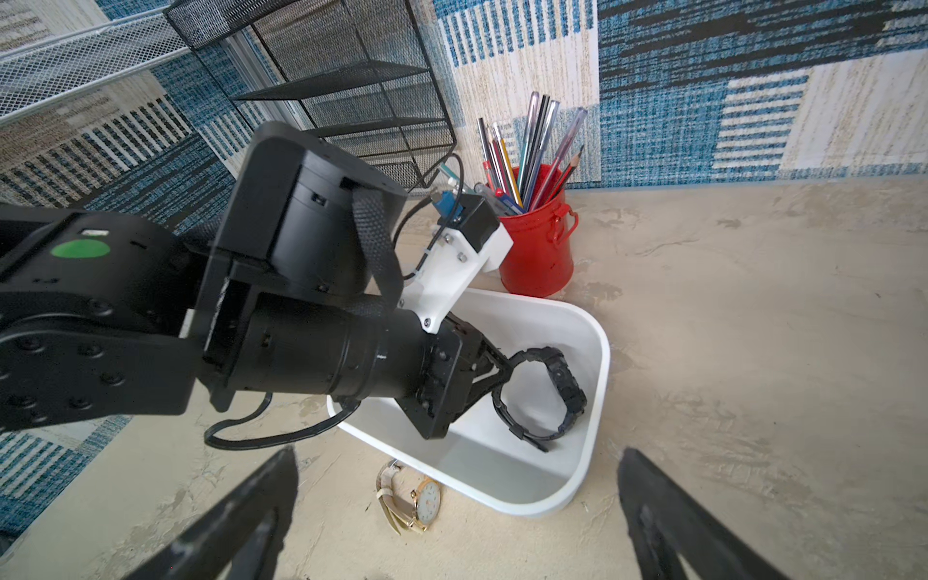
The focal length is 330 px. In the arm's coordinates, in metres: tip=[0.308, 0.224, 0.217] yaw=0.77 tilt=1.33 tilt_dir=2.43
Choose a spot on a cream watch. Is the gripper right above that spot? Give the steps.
Cream watch: at (407, 516)
Where the gripper would land: below the picture
Offset right in the picture: about -0.117 m
Offset up in the picture: about 0.053 m
Picture right, in the arm's axes = (cos(yaw), sin(yaw)) = (cos(0.77), sin(0.77)) = (0.718, 0.696)
Picture up, in the arm's axes = (-sin(yaw), cos(yaw)) = (-0.696, 0.718)
Move = offset right * picture right + offset up * picture up = -0.117 * (0.718, 0.696) + 0.053 * (-0.696, 0.718) = (-0.121, -0.043) m
Target = tip + move = (0.308, 0.224) + (-0.121, -0.043) = (0.187, 0.181) m
Length of the move = sqrt((-0.121)^2 + (-0.043)^2) = 0.128 m
Lined up (within 0.02 m)? 0.128 >= 0.02, so no
